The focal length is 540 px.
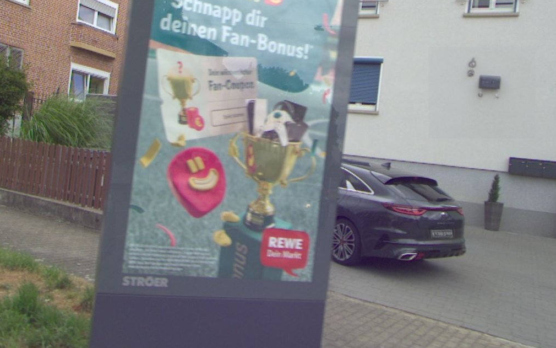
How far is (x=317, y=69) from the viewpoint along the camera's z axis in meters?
3.29

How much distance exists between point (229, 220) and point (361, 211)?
15.0 feet

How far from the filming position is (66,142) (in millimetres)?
9990

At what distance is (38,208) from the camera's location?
28.5ft

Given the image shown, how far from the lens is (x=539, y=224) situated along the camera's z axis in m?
12.9

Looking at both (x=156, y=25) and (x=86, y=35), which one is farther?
(x=86, y=35)

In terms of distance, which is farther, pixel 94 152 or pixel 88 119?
pixel 88 119

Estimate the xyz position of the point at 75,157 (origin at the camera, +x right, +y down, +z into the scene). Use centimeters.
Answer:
(-320, -25, 845)

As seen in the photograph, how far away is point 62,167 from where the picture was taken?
8557 mm

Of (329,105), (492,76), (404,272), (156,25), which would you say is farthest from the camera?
(492,76)

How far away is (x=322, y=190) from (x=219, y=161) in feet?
2.22

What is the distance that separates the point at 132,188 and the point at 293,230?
988mm

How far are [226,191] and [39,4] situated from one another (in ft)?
68.1

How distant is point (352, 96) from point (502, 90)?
11.3 m

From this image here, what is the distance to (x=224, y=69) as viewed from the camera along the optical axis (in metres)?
3.09

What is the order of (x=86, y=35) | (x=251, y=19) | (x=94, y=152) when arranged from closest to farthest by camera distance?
(x=251, y=19) < (x=94, y=152) < (x=86, y=35)

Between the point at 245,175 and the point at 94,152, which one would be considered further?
the point at 94,152

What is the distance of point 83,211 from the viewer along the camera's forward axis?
324 inches

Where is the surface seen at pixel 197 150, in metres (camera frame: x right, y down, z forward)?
(-0.45, -0.13, 3.03)

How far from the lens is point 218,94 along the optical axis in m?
3.10

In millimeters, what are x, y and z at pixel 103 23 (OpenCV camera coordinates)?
(-7799, -6421, 23775)

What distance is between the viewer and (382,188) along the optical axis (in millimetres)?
7467

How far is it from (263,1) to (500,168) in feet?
37.9
